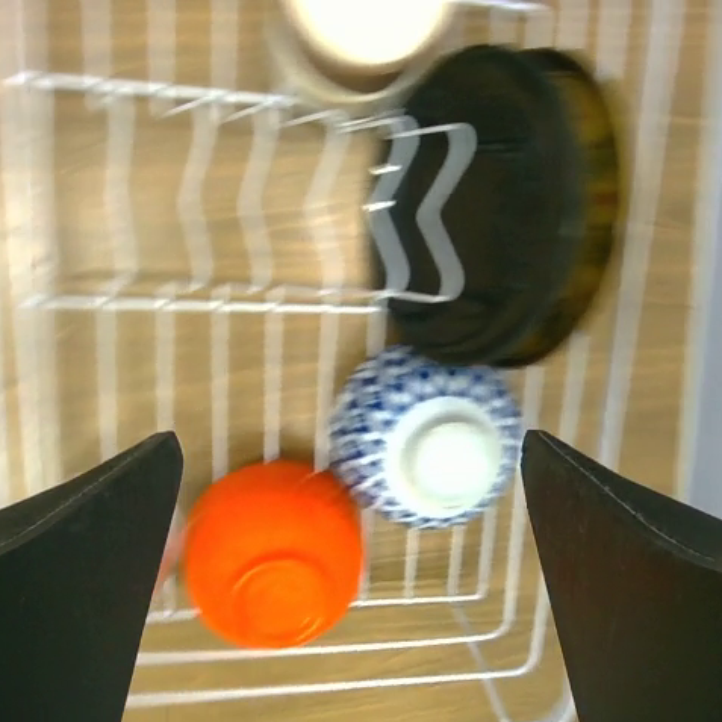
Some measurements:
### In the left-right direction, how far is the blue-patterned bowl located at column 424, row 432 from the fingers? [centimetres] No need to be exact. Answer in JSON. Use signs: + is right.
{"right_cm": 3}

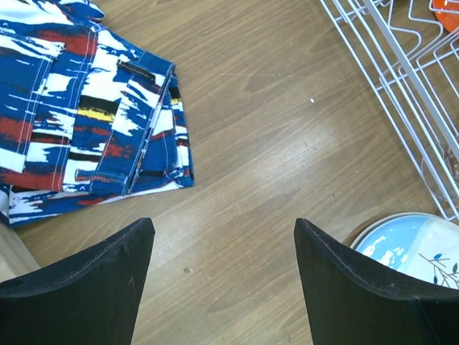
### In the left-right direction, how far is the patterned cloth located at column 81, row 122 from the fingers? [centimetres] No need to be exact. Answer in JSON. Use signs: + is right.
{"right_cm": -17}

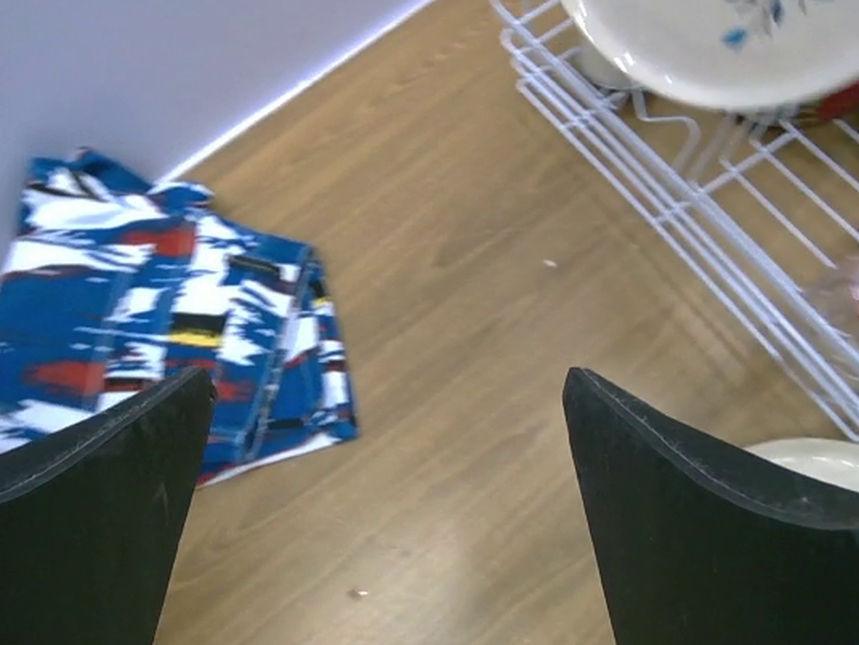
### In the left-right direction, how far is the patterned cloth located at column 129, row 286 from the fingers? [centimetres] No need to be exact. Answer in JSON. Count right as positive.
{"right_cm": -21}

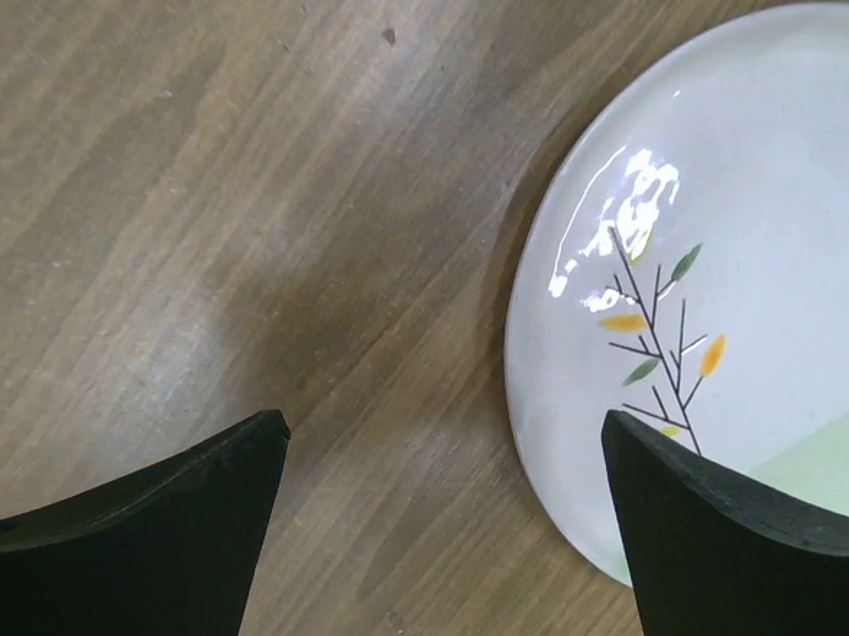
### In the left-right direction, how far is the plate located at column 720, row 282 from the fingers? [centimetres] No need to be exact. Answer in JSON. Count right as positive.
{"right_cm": 9}

